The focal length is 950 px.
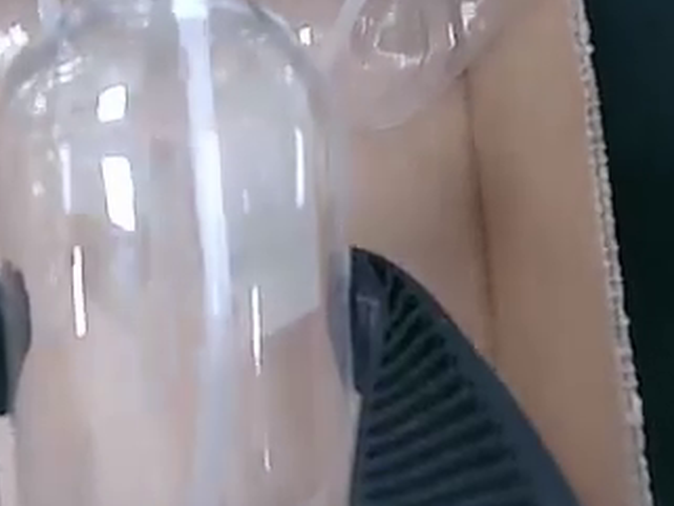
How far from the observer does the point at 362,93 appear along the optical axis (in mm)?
196

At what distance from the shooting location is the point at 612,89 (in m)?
0.206

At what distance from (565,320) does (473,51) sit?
0.060 meters

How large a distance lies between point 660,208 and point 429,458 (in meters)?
0.123

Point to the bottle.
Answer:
(166, 97)

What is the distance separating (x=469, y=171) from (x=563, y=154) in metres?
0.039

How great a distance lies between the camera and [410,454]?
0.100 metres

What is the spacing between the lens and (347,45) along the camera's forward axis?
19.4cm

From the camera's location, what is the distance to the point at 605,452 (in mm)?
157

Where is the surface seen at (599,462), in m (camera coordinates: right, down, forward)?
(0.041, 0.032, 0.159)

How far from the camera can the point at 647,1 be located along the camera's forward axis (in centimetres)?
20.9

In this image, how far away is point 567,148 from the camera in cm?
15.9

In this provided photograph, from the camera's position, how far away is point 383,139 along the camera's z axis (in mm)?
197

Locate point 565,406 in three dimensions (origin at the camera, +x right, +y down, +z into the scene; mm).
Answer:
(38, 25, 169)

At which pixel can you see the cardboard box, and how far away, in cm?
[538,225], 17.3 cm
